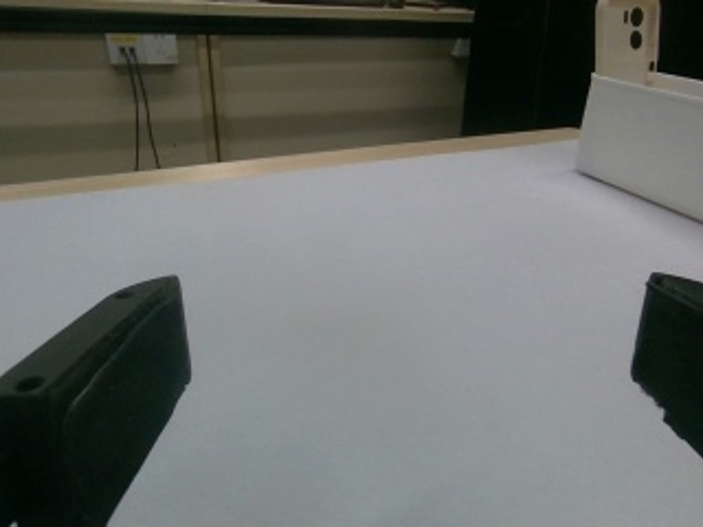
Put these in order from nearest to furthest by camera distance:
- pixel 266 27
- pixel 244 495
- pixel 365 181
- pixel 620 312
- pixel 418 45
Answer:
pixel 244 495, pixel 620 312, pixel 365 181, pixel 266 27, pixel 418 45

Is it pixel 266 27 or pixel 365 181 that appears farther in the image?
pixel 266 27

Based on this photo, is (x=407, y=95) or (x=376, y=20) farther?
(x=407, y=95)

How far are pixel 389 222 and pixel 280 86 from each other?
1.286m

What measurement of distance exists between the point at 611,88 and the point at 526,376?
1.058 ft

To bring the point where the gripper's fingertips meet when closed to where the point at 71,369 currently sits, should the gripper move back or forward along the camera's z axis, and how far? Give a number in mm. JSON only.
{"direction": "back", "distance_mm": 50}

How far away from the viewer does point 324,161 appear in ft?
1.707

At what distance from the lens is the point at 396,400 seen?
0.689 feet

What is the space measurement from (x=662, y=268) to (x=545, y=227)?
85mm

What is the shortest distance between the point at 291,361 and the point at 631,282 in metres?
0.230

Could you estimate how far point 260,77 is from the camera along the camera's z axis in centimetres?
146.5

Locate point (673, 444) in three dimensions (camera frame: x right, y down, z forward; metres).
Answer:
(0.136, 0.076, 0.196)

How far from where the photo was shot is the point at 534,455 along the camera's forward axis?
0.618 feet

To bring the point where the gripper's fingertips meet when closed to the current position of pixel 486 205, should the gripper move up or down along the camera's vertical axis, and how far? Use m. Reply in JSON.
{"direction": "up", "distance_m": 0.056}

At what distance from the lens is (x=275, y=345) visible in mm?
237

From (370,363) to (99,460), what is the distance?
0.171 metres

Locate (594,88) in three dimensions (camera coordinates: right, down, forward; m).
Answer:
(0.224, -0.161, 0.432)

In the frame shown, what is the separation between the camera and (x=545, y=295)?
11.35 inches

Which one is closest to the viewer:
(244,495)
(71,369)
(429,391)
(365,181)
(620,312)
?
(71,369)

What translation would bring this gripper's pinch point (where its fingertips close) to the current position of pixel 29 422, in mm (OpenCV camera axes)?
(-52, 13, -54)

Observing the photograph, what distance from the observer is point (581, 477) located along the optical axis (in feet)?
0.592

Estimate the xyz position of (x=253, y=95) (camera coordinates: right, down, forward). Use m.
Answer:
(-0.304, -0.523, 1.483)

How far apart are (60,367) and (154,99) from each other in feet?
4.760

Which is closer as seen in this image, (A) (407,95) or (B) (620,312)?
(B) (620,312)

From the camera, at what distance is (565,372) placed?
0.758 ft

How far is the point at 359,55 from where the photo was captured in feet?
5.165

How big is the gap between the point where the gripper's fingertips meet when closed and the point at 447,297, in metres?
0.175
